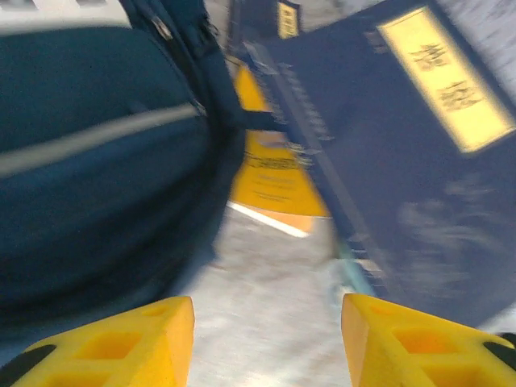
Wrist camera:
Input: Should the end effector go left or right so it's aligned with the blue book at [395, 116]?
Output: Right
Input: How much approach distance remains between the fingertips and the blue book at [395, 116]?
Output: 0.108 m
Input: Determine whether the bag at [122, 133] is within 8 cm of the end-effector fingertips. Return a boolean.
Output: False
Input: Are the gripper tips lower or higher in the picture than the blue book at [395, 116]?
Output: Lower
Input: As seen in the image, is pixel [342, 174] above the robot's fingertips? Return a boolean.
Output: True
